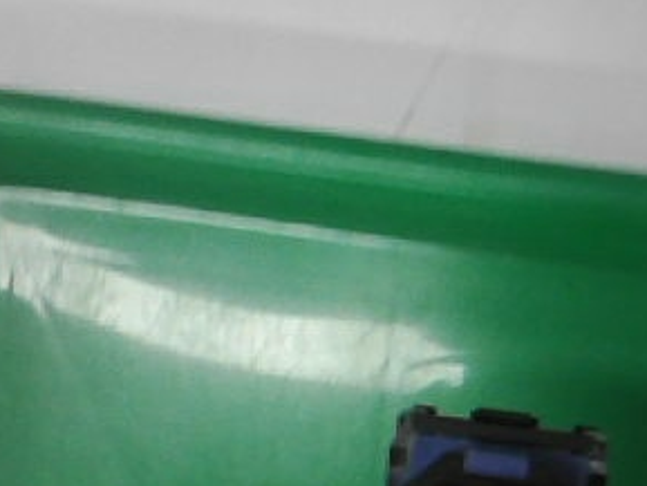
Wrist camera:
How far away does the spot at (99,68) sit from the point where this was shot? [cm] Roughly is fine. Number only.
27
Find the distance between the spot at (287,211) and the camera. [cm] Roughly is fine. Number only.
25
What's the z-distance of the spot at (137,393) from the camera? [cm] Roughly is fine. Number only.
26
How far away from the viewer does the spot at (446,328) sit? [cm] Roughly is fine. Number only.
25
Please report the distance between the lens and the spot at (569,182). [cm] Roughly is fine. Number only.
22
